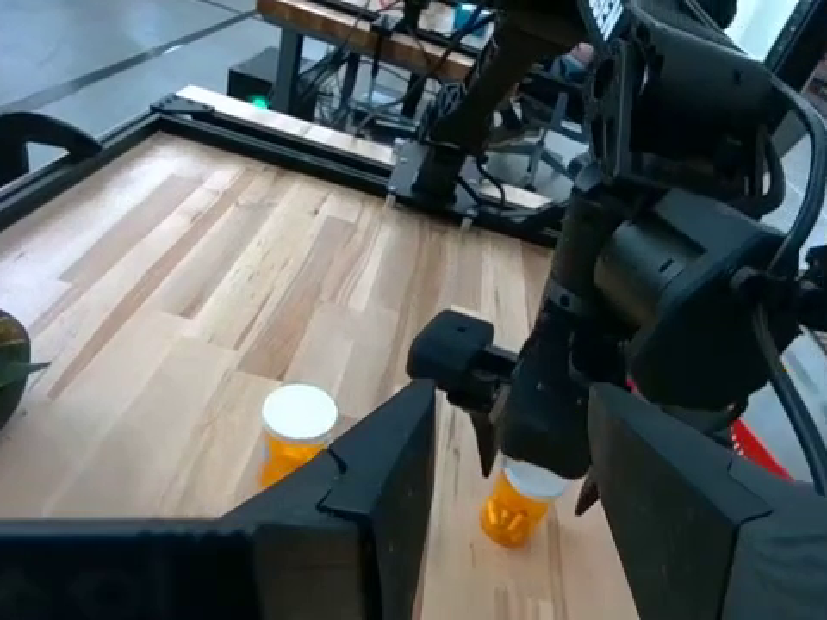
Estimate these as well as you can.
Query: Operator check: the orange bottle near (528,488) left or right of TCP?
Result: I'd say right.
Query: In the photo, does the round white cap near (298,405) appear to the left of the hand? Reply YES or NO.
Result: YES
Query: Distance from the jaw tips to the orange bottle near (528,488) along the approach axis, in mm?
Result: Roughly 201 mm ahead of the tips.
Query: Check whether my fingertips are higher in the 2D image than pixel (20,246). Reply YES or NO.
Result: NO.
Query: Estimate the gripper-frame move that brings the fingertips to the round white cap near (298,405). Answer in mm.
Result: Move the gripper 118 mm left, 118 mm down and 214 mm forward.
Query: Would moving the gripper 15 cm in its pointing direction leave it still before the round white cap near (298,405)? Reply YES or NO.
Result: YES
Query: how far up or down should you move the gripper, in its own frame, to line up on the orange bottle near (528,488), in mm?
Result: The up/down move of the end effector in its own frame that lines it up with the orange bottle near (528,488) is 170 mm down.
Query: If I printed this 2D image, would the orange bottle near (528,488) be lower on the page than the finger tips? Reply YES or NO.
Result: YES.
